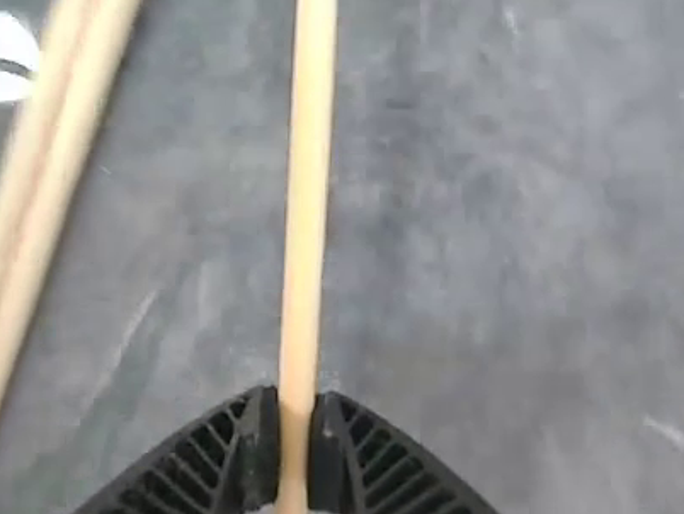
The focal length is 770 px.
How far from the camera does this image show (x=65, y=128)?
12.9 cm

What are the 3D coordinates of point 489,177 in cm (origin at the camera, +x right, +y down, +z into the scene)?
(2.7, -1.4, 13.8)

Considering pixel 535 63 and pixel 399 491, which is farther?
pixel 535 63

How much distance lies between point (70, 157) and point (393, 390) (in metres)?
0.072

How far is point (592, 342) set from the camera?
0.147 metres

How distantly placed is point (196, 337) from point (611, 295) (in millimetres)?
79

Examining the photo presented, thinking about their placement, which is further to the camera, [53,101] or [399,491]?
[53,101]

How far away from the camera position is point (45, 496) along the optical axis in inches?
6.02

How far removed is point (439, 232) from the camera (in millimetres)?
141

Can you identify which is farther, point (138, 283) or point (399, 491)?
point (138, 283)

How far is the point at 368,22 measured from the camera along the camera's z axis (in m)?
0.131

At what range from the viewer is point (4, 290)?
14.0 cm

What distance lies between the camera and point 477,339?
14.6cm

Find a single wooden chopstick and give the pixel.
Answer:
(307,206)

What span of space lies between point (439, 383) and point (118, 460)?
6.5 centimetres

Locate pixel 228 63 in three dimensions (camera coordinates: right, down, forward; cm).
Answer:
(-1.9, -3.3, 13.2)

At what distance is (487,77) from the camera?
0.439 feet
